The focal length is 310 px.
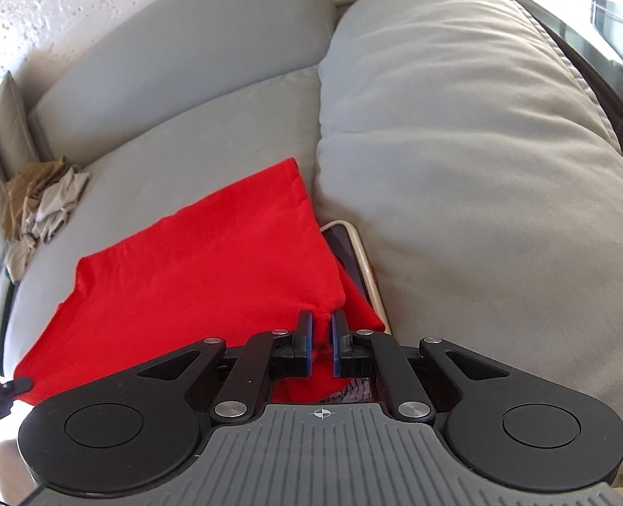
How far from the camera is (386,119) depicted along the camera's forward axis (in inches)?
10.05

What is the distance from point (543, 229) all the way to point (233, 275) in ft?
0.781

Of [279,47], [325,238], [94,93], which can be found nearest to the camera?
[325,238]

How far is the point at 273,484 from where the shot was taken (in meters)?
0.039

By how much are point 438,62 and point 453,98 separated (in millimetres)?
55

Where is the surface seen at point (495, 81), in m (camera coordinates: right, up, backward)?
(0.155, 0.147, -0.200)

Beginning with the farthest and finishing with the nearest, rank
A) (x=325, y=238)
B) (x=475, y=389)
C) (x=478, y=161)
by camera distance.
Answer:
(x=325, y=238), (x=478, y=161), (x=475, y=389)

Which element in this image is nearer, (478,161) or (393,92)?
(478,161)

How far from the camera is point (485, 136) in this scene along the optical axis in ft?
0.627

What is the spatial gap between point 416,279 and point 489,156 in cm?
10.2

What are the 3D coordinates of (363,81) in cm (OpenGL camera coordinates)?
(5.5, 18.6, -29.7)

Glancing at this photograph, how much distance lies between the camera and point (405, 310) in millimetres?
194

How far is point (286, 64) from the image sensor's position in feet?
1.532

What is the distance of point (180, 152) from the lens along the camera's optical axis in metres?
0.454

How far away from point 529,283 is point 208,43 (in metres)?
0.595

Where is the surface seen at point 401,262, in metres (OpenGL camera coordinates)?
(0.061, -0.007, -0.206)

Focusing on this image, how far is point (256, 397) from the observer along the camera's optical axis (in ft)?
0.204

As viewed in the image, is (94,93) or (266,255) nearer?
(266,255)

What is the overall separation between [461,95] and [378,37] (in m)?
0.175

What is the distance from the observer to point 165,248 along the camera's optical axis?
1.068 ft

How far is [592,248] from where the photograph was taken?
0.407ft

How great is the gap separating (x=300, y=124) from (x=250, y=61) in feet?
0.690

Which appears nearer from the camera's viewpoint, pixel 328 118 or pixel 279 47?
pixel 328 118
